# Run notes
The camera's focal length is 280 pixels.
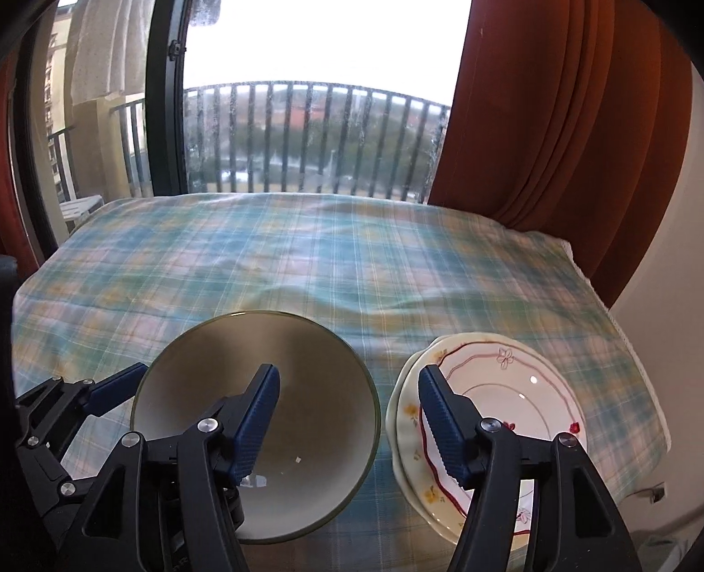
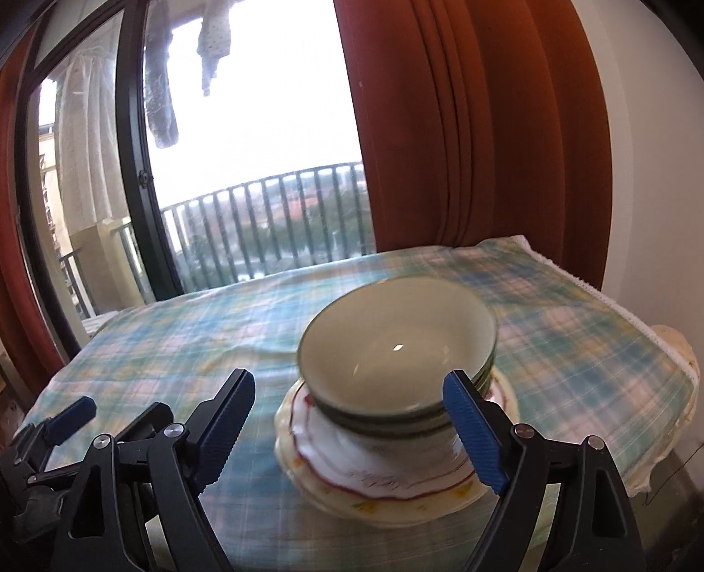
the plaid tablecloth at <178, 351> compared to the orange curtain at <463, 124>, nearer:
the plaid tablecloth
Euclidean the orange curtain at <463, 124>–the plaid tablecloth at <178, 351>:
70.1 centimetres
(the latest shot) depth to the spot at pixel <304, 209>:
77.4 centimetres
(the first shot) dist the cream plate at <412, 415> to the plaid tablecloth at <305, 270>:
23.4 centimetres
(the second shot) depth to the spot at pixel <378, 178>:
61.8 centimetres
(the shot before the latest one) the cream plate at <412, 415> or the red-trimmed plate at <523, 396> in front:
the cream plate
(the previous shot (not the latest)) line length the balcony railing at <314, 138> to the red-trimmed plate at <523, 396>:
67.2 centimetres
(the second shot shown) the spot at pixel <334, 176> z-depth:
73.9 centimetres
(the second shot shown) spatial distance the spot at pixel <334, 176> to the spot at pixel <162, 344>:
60.0 centimetres
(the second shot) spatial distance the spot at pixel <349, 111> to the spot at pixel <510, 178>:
45.3 centimetres
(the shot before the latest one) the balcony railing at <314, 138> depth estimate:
62.2 centimetres
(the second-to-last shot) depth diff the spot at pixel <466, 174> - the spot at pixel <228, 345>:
38.1 centimetres
